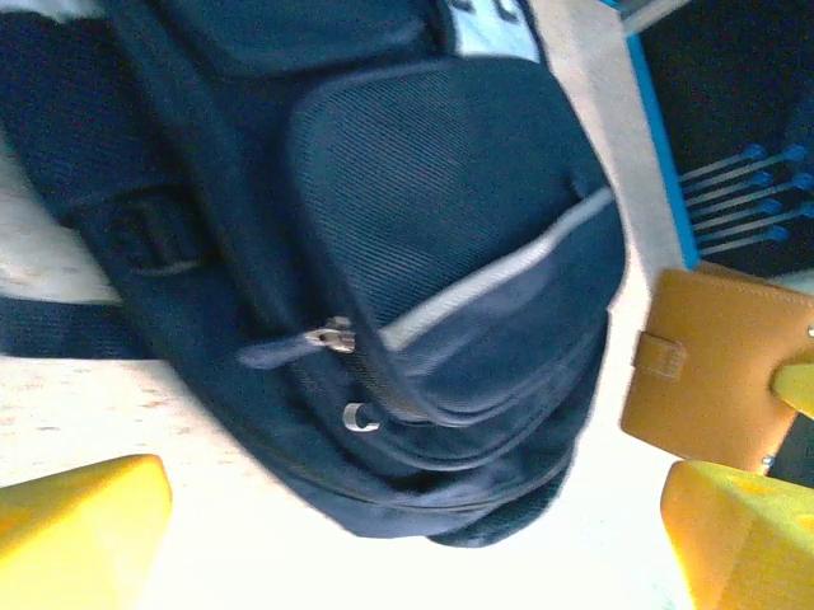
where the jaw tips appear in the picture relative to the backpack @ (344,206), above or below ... Below.
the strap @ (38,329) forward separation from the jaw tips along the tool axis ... 108 millimetres.
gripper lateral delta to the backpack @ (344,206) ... 27 millimetres left.
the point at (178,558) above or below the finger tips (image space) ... Below.
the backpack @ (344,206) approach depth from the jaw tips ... 118 millimetres.
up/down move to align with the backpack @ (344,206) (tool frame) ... 20 millimetres up.
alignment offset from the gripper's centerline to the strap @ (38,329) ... 158 millimetres left and 30 millimetres down.
